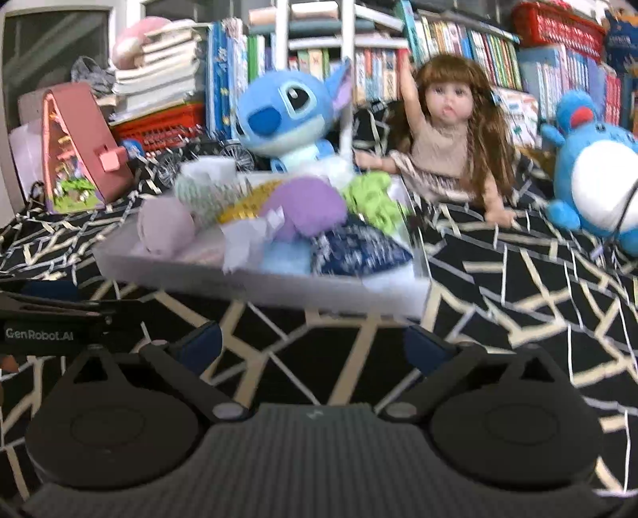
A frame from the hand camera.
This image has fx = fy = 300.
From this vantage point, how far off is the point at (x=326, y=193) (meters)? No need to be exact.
~0.25 m.
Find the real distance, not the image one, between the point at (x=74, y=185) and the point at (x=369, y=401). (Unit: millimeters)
~578 mm.
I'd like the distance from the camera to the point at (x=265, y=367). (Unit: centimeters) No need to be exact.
~17 cm.
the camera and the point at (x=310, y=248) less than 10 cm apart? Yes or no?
No.
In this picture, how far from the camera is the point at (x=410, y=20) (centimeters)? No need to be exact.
~37 cm.
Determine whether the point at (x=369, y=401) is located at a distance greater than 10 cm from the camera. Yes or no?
Yes.
